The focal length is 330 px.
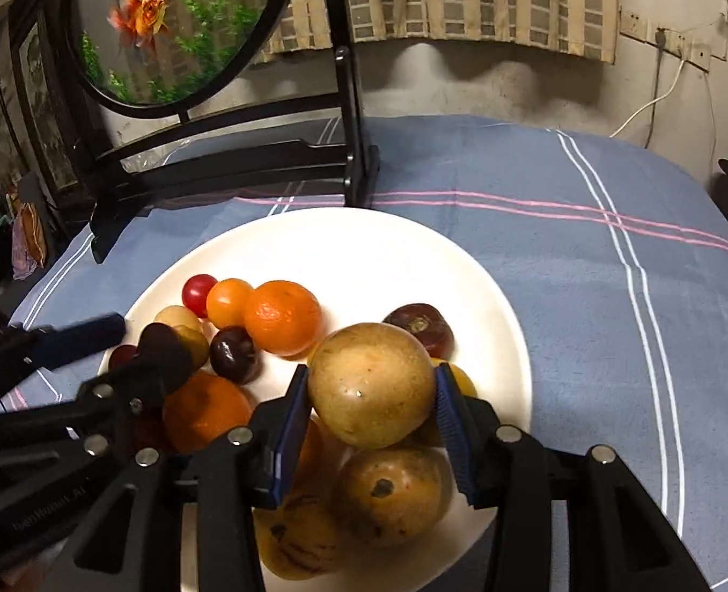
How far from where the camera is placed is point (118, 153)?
28.7cm

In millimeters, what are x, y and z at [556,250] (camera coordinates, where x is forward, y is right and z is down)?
(207, 138, -33)

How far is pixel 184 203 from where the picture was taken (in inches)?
13.81

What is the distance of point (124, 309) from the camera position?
239 mm

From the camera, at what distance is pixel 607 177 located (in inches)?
9.90

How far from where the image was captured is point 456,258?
7.43 inches

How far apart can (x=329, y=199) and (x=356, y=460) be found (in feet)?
0.805

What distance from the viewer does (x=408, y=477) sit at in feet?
0.359

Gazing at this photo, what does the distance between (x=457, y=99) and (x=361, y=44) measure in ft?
0.980

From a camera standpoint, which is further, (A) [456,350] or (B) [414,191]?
(B) [414,191]

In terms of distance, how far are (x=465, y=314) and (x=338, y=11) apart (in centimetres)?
23.3

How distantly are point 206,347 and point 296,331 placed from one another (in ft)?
0.179

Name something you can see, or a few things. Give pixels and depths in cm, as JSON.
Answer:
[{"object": "tan round fruit", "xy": [370, 393], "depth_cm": 9.9}, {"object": "blue striped cloth", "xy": [620, 260], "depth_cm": 18.8}, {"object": "white plate", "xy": [358, 250], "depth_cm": 22.2}]

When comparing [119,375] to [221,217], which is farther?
[221,217]

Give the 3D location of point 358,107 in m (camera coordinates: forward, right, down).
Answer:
(0.233, -0.005, -0.151)

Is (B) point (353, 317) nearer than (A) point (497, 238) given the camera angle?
Yes

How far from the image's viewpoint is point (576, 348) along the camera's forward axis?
0.160 metres

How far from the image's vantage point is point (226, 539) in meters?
0.045
